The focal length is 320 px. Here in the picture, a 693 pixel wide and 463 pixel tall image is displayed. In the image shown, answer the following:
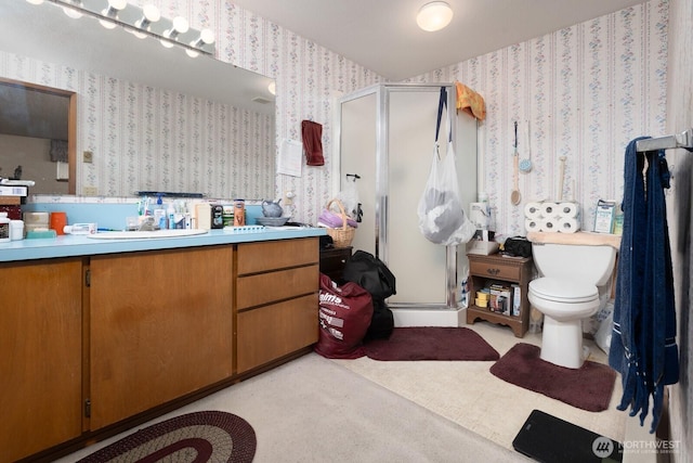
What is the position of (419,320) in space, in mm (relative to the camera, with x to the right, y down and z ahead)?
(618, 751, 2672)

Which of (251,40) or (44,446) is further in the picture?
(251,40)

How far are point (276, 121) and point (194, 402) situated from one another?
2.00 m

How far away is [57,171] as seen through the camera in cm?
160

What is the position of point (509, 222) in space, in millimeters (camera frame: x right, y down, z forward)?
(1488, -79, 2883)

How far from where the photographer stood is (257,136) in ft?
7.93

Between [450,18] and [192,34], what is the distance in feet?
6.01

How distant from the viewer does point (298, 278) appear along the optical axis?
2.02m

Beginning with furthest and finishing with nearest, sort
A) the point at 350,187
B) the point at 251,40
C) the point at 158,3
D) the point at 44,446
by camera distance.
the point at 350,187 → the point at 251,40 → the point at 158,3 → the point at 44,446

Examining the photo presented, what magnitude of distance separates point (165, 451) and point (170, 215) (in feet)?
4.00

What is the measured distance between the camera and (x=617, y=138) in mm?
2383

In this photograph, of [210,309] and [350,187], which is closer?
[210,309]

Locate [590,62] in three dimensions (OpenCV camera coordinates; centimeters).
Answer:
(192, -133, 249)

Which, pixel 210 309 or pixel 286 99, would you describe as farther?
pixel 286 99

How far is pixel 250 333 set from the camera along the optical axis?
179 centimetres

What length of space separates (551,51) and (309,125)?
83.9 inches

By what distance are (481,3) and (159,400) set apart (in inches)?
123

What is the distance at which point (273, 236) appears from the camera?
1.85 m

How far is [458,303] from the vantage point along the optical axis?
2762 mm

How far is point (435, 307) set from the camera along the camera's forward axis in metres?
2.73

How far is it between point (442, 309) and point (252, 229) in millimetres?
1737

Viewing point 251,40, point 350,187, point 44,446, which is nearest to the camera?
point 44,446

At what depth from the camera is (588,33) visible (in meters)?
2.49
